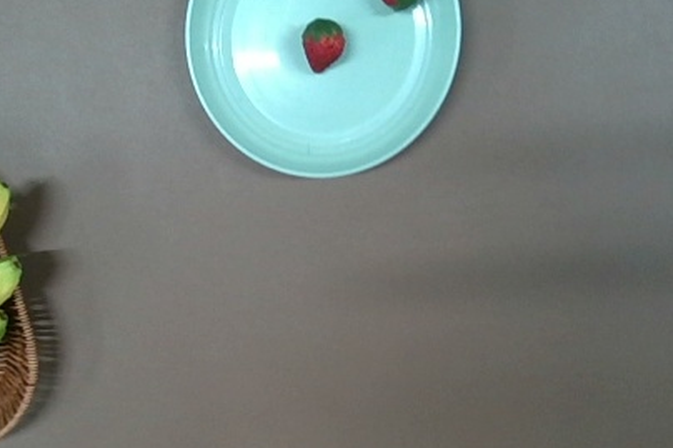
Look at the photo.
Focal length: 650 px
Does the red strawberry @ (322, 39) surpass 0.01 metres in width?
yes
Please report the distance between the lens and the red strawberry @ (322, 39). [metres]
The camera is 0.457 metres from the red strawberry @ (322, 39).
